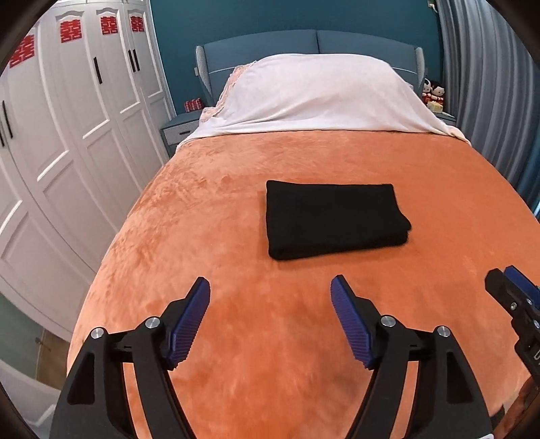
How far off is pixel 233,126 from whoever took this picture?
955 millimetres
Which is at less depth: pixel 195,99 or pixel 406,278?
pixel 406,278
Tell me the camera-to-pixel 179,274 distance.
409 millimetres
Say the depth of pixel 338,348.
274 millimetres
